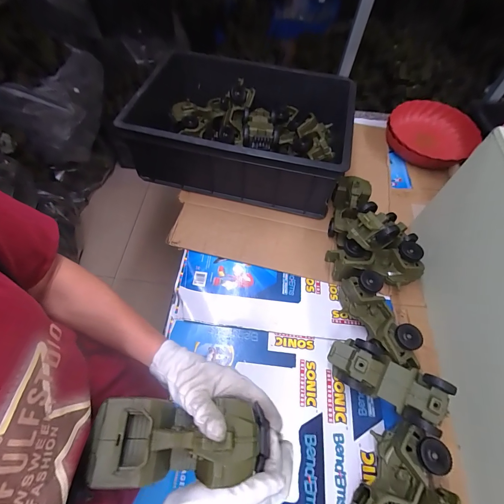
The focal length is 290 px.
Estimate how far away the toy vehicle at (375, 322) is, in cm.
55.7
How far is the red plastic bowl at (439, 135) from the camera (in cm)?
84.7
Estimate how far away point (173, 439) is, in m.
0.279
